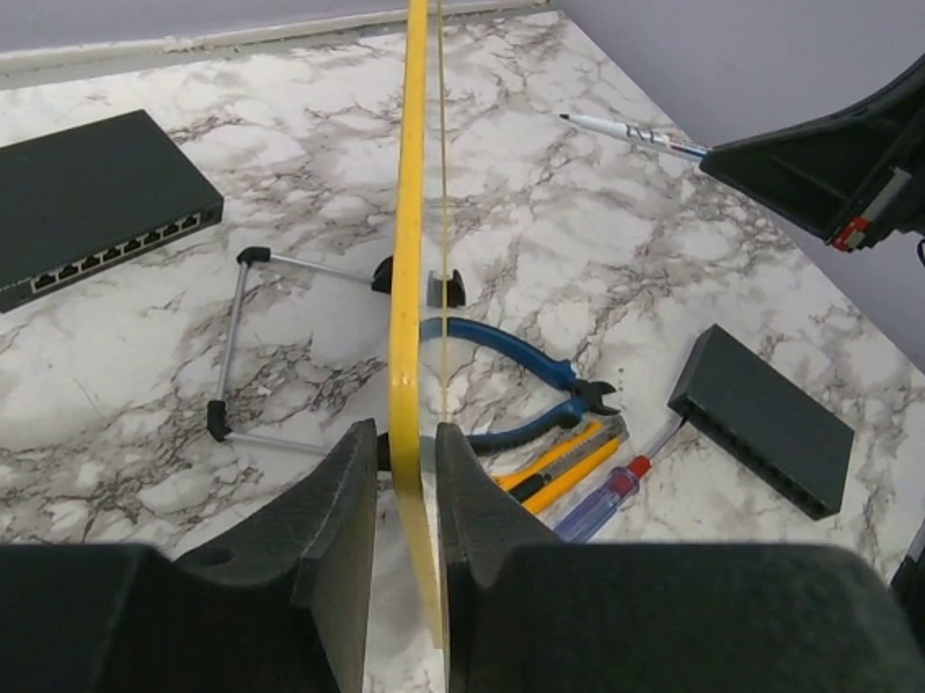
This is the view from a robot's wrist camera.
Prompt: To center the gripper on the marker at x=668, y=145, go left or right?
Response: For the marker at x=668, y=145, it's right.

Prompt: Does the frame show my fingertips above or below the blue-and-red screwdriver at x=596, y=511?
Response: The fingertips appear above the blue-and-red screwdriver at x=596, y=511 in the frame.

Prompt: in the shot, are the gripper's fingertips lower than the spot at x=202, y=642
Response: No.

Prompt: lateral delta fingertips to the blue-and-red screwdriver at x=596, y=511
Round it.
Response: Around 12 cm to the right.

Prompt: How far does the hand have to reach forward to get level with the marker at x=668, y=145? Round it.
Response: 27 cm from the fingertips.

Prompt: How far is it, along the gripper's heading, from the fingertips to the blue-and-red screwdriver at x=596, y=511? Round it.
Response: Something like 12 cm.

